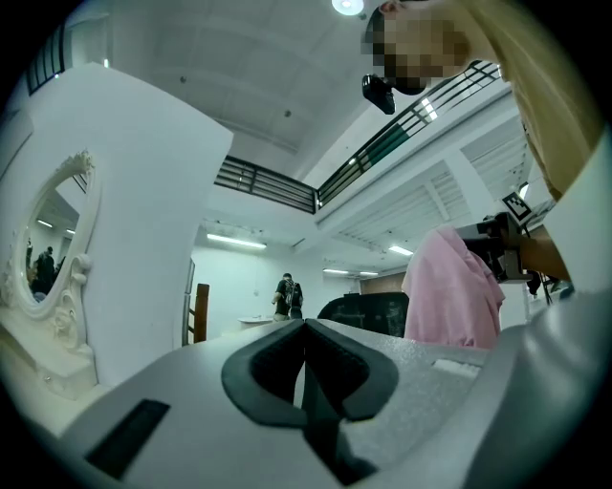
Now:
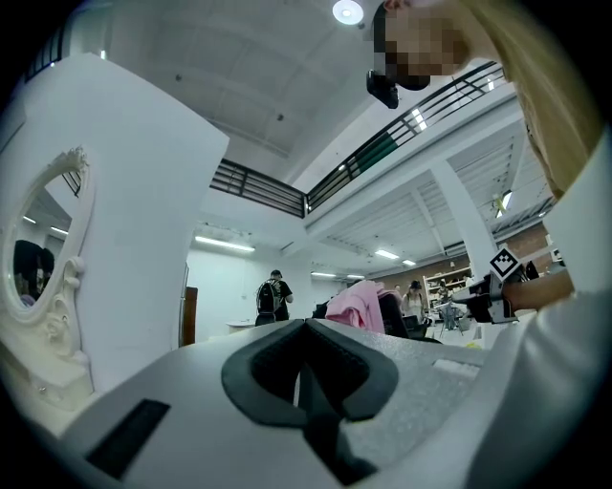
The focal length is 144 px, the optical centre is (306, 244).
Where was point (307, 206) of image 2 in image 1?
[318, 202]
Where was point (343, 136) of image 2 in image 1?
[353, 129]
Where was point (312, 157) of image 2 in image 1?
[321, 152]
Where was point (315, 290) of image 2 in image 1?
[327, 287]
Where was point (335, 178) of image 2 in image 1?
[345, 172]
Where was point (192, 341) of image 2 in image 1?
[202, 338]
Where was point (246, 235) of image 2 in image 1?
[257, 232]
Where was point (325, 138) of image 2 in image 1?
[334, 132]
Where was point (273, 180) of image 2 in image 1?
[283, 176]
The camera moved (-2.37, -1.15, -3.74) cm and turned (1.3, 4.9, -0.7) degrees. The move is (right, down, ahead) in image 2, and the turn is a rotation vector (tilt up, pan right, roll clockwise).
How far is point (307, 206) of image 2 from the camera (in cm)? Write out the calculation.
Same point in image 1: (318, 202)
Lens distortion: small
Corrected for the turn = (318, 202) rotated by (-1.3, -4.9, 0.7) degrees = (306, 206)
Parallax in x = 306 - 307 = -1 px, too small to triangulate
Estimated depth ≈ 364.4 cm
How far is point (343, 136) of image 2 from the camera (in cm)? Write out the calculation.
Same point in image 1: (353, 129)
Lens distortion: too large to triangulate
Estimated depth ≈ 387.6 cm
